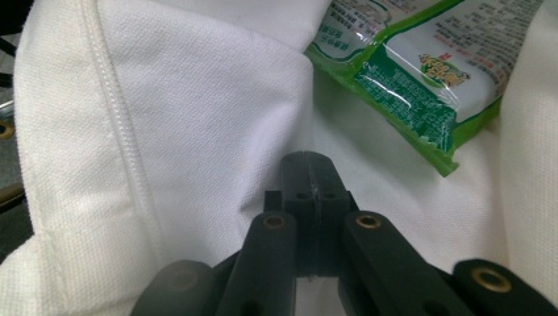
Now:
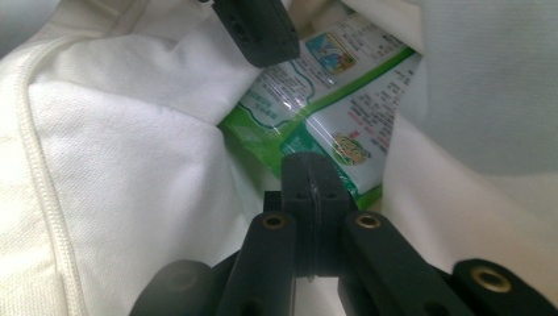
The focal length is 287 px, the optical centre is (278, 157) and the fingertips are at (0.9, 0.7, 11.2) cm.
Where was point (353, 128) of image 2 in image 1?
[443, 50]
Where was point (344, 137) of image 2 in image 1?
[433, 59]
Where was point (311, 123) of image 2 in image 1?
[390, 48]
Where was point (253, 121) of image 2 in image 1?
[322, 55]
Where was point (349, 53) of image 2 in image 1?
out of view
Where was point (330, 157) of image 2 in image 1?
[419, 82]
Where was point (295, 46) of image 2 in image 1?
out of view
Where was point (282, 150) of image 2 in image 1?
[357, 81]
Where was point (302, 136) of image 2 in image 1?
[380, 63]
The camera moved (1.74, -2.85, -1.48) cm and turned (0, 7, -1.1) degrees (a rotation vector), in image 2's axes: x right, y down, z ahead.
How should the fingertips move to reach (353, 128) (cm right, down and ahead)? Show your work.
In image 1: (443, 50)
Lens distortion: small
With the camera's turn undone = (443, 50) rotated by (0, -7, 1.1) degrees = (401, 59)
Parallax in y = 59 − 128 = -69 px
Pixels from centre = 59 − 157 = -98 px
Depth = (focal length × move down − pixels from centre × move ahead) ÷ parallax = (287 × (-2.85) − (-98) × (-1.48)) ÷ (-69) = (-817.95 − 145.04) ÷ (-69) = -962.99 ÷ (-69) = 14.0 cm
Right of the camera = (x − centre x) × depth ÷ focal length = (353 − 278) × 14.0 ÷ 287 = 3.7 cm
Down from the camera = (y − centre y) × depth ÷ focal length = (128 − 157) × 14.0 ÷ 287 = -1.4 cm
Offset = (right, down, depth) − fingertips = (3.7, -1.4, 14.0) − (0.9, 0.7, 11.2) = (2.8, -2.1, 2.8) cm
Between the fingers? no
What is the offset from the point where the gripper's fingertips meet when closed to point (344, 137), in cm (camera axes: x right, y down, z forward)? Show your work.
In image 1: (433, 59)
Lens distortion: small
With the camera's turn undone = (433, 59) rotated by (0, -7, 1.1) degrees = (392, 67)
Parallax in y = 67 − 137 = -70 px
Pixels from centre = 67 − 157 = -90 px
Depth = (focal length × move down − pixels from centre × move ahead) ÷ parallax = (287 × (-2.85) − (-90) × (-1.48)) ÷ (-70) = (-817.95 − 133.2) ÷ (-70) = -951.15 ÷ (-70) = 13.6 cm
Right of the camera = (x − centre x) × depth ÷ focal length = (344 − 278) × 13.6 ÷ 287 = 3.1 cm
Down from the camera = (y − centre y) × depth ÷ focal length = (137 − 157) × 13.6 ÷ 287 = -0.9 cm
Offset = (right, down, depth) − fingertips = (3.1, -0.9, 13.6) − (0.9, 0.7, 11.2) = (2.2, -1.6, 2.4) cm
Between the fingers? no
